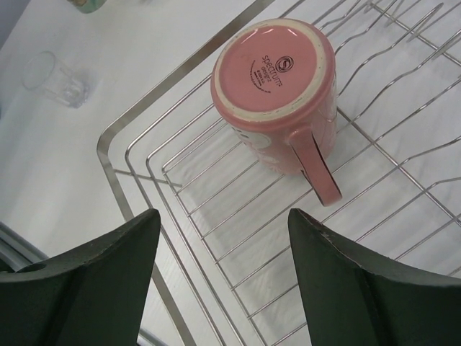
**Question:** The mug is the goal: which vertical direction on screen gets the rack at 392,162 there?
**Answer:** up

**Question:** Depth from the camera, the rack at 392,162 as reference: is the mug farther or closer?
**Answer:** closer

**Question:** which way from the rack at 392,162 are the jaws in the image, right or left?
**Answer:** left

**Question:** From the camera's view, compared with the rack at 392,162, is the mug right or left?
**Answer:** left

